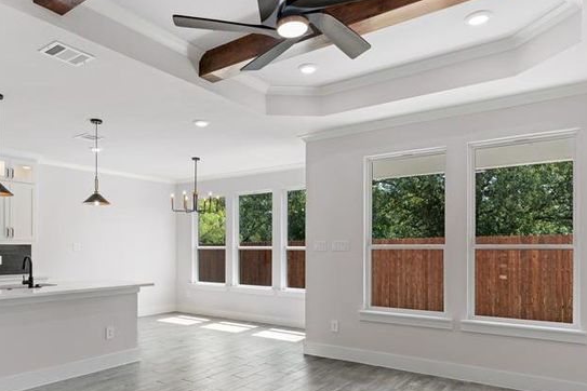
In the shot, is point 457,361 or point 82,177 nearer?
point 457,361

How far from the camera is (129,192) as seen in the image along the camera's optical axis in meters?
8.13

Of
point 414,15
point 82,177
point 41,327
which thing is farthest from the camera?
point 82,177

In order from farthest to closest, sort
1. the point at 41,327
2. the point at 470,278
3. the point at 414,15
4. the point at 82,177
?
the point at 82,177
the point at 470,278
the point at 41,327
the point at 414,15

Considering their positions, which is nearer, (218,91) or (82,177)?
(218,91)

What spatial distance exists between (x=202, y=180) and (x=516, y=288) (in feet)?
19.5

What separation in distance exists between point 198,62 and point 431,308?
3.43 metres

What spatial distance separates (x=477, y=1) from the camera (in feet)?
10.9

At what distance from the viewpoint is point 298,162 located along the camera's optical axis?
24.4ft

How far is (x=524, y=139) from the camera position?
456 cm

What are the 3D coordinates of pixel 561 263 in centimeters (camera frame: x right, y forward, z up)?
(241, 433, -64)

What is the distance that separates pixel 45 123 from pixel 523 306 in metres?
5.24

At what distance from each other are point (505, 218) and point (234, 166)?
4.44 m

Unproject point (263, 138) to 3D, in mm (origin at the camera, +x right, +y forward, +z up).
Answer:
(-411, 5765, 696)

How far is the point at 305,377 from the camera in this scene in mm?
4356

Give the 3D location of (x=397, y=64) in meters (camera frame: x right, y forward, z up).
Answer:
(0.90, 4.33, 1.16)

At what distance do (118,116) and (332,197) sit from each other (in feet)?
8.47

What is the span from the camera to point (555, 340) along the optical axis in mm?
4105

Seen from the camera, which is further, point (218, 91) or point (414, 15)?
point (218, 91)

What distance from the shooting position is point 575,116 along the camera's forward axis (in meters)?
4.29

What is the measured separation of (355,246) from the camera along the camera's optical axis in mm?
5240

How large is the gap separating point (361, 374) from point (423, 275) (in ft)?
4.14

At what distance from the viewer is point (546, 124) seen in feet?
14.4
